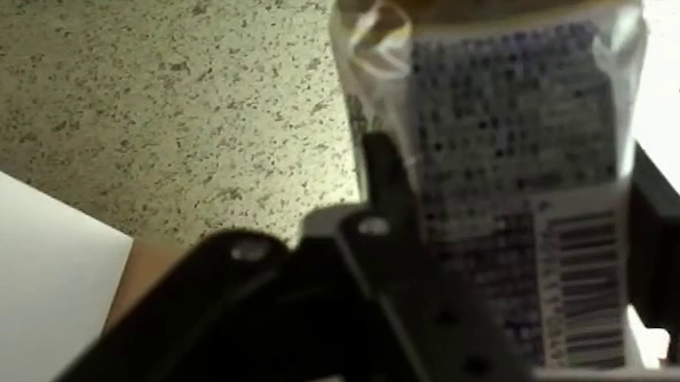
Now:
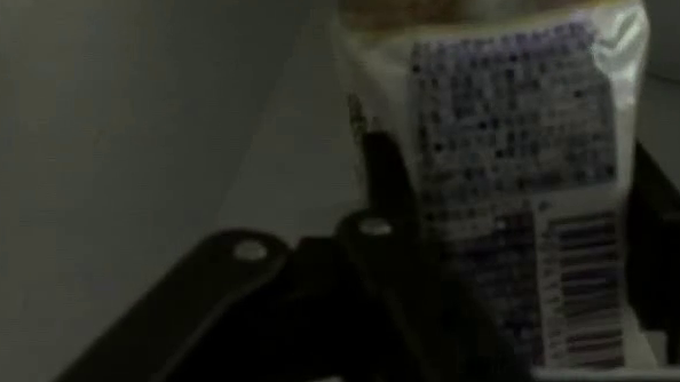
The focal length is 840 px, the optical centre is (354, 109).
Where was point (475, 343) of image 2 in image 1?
on the gripper
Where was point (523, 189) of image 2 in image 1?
moved
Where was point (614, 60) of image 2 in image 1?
moved
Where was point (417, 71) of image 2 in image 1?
moved
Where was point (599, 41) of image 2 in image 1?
moved
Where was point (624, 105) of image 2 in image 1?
moved
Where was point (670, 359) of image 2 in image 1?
on the gripper
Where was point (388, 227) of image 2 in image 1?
on the gripper
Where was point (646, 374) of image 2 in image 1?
on the gripper
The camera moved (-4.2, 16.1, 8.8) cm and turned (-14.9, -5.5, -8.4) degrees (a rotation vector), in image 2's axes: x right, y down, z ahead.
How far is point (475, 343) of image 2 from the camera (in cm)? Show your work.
Same point in image 1: it moves with the camera, so can't triangulate
Estimated depth ≈ 9.3 cm
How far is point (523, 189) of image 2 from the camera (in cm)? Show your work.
Same point in image 1: it moved, so can't triangulate
Estimated depth ≈ 14.3 cm
